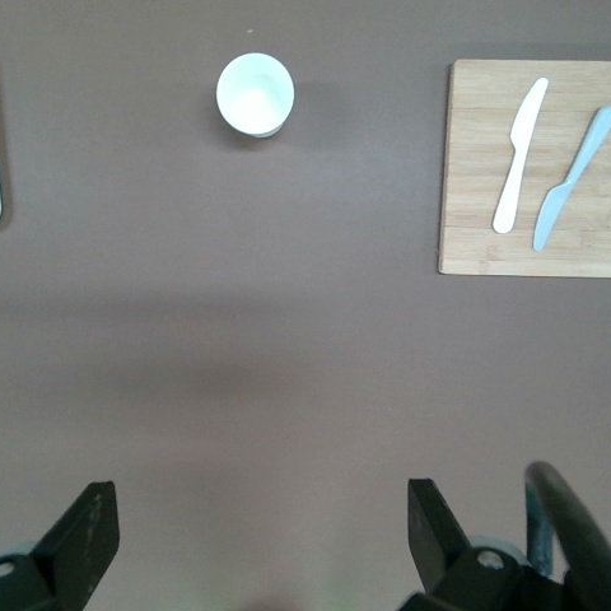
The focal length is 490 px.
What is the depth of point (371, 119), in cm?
56.6
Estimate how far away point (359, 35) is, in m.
0.552
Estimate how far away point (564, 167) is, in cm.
55.7
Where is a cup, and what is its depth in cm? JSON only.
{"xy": [256, 85], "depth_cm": 51.7}
